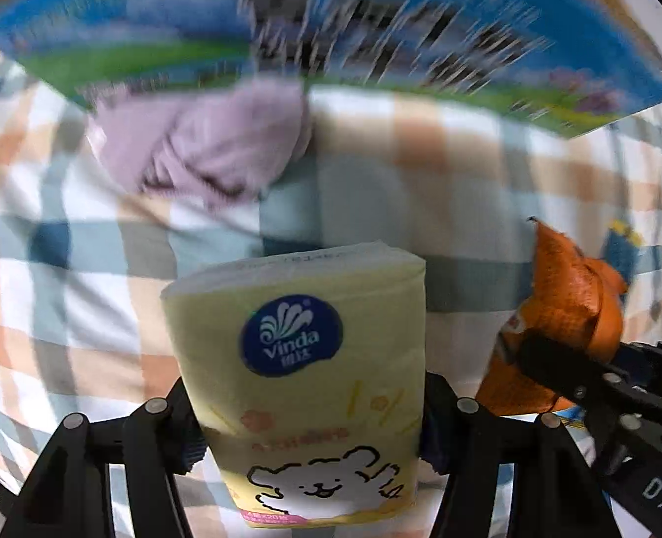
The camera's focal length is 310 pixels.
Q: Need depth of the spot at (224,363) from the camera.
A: 7.0 centimetres
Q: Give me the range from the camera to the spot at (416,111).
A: 14.8 centimetres
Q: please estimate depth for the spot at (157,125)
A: 12.2 centimetres
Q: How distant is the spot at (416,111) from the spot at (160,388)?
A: 21.5 centimetres
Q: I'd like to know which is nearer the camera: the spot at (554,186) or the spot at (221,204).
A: the spot at (221,204)
